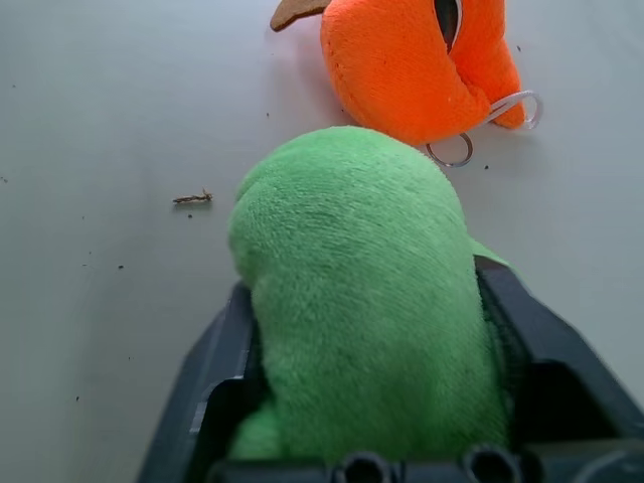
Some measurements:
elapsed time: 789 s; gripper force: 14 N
Prompt: Camera-wise, the green plush toy at pixel (366, 303) or the spot at (139, 230), which is closer?
Response: The green plush toy at pixel (366, 303).

Prompt: Looking at this photo, what's the depth of the orange plush toy at pixel (419, 60)? Roughly is fine.
Response: 6 inches.

Prompt: Would you say the spot at (532, 297) sits under 5 inches away from the camera?
Response: Yes.

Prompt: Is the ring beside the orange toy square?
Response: No, the ring beside the orange toy is round.

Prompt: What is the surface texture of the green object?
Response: Soft and fuzzy, like plush

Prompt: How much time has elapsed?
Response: 789 s

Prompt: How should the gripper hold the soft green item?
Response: Close the jaws gently around its sides so it is held firmly without being squashed too much.

